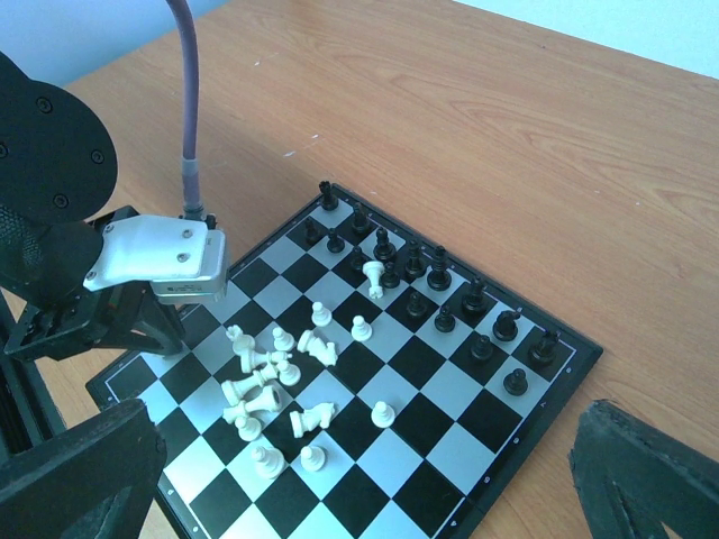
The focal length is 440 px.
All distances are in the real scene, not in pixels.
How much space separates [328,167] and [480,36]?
0.306 meters

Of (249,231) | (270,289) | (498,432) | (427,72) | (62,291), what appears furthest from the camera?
(427,72)

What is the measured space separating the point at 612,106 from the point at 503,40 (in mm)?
182

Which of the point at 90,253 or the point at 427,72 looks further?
the point at 427,72

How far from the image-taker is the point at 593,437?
0.278 ft

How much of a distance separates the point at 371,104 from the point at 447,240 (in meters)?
0.231

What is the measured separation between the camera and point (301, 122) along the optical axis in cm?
53.6

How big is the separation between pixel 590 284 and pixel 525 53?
350 mm

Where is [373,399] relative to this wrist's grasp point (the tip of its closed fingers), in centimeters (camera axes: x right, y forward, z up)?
(0.8, 21.6, -5.8)

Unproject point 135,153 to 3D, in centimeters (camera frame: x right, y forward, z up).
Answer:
(-28.2, 54.9, 14.5)

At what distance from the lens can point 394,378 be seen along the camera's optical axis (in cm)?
31.7

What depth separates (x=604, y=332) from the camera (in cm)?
33.2

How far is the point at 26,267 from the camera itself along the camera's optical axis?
233 millimetres

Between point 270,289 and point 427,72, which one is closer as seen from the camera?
point 270,289

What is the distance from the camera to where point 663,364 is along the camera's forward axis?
12.29 inches

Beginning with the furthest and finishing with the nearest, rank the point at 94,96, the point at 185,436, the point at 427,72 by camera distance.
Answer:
1. the point at 94,96
2. the point at 427,72
3. the point at 185,436

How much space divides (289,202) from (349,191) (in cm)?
6.4

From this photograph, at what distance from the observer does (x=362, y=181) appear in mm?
463

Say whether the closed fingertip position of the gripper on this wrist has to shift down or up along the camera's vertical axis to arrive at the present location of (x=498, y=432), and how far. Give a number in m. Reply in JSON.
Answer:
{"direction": "down", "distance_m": 0.074}

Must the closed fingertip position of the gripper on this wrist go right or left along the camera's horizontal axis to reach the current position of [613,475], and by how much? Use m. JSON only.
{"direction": "right", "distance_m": 0.045}

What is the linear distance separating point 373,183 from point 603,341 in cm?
25.7

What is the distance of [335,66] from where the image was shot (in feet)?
1.969

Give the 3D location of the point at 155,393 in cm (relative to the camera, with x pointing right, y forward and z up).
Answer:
(-15.7, 33.6, -9.6)

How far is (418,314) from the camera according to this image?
1.121 ft

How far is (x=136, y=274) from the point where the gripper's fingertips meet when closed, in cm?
20.7

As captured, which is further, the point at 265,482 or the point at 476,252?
the point at 476,252

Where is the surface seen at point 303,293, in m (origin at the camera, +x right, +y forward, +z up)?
(-0.047, 0.371, -0.021)
